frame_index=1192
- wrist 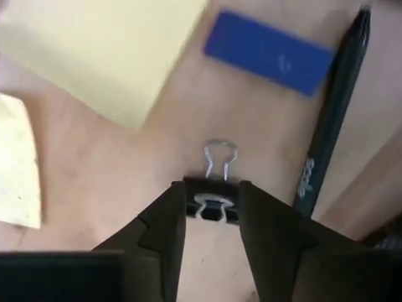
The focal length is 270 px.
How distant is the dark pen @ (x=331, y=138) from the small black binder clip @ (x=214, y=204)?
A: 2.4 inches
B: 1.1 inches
A
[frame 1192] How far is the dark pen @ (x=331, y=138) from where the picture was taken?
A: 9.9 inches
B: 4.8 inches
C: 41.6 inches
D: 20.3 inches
B
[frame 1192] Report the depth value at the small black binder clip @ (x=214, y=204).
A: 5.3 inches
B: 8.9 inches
A
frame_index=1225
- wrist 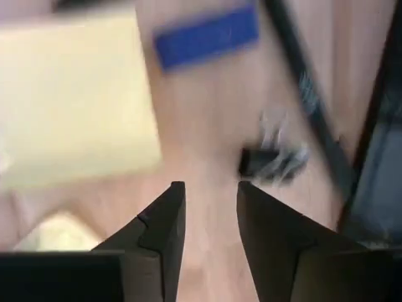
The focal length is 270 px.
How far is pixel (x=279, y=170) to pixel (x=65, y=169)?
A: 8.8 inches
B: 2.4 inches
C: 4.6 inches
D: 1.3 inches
C
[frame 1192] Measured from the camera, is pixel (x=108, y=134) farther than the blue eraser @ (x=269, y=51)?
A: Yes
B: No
A
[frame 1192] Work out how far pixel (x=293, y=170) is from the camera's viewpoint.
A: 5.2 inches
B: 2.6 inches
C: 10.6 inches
A
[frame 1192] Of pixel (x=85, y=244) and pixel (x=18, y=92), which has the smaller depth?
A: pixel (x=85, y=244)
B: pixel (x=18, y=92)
B
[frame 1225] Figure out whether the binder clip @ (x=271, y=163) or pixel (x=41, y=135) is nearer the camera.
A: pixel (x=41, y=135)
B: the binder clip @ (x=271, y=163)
A
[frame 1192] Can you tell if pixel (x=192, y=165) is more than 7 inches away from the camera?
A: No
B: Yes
A
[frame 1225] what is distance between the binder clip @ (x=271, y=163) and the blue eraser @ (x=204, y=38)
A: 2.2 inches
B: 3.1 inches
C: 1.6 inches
B
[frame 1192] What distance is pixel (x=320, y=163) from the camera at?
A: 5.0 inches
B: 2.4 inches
A
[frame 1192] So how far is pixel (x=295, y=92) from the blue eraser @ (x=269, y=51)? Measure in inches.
0.9 inches.
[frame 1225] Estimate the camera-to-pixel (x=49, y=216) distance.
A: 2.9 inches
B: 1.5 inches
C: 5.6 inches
C
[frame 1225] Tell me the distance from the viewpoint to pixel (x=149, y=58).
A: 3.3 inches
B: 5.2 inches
B
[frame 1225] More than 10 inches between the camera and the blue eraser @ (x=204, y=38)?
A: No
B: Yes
A
